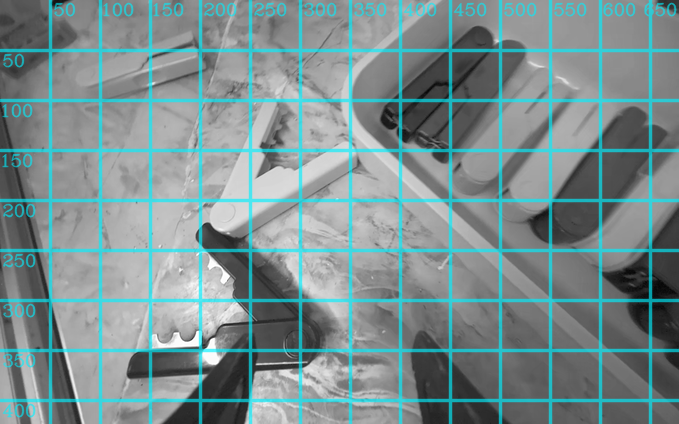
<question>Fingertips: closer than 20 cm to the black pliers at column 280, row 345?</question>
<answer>yes</answer>
